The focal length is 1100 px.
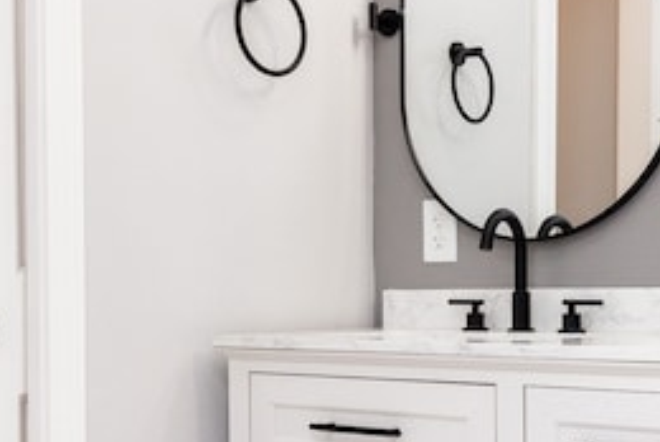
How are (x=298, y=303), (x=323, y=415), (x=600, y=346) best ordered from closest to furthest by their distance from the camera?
(x=600, y=346), (x=323, y=415), (x=298, y=303)

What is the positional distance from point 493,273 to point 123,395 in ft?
2.39

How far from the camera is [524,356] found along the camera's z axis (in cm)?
151

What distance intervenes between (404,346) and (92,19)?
712 mm

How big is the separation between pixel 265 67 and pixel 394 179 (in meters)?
0.37

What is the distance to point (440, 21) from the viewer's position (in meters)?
2.25

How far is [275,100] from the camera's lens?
2120 mm

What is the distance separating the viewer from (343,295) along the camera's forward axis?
2.23 m

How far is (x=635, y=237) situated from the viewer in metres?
1.94

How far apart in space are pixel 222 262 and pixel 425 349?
506mm

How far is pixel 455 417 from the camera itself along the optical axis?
1.62 meters

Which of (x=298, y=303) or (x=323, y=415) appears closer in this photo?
(x=323, y=415)

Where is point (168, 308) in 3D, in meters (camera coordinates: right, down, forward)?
(-0.27, 0.15, 1.92)

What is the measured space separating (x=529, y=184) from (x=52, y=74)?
33.7 inches

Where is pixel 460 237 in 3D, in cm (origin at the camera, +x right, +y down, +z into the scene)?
(26, 3, 218)

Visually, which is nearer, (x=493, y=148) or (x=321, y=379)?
(x=321, y=379)

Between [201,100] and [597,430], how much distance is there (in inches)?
36.5

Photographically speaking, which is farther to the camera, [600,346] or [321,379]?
[321,379]

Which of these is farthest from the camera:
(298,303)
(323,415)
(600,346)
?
(298,303)

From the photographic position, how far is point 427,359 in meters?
1.65

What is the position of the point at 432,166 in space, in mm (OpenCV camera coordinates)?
(207, -109, 2226)

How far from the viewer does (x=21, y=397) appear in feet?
5.72

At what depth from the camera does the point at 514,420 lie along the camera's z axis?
155 cm
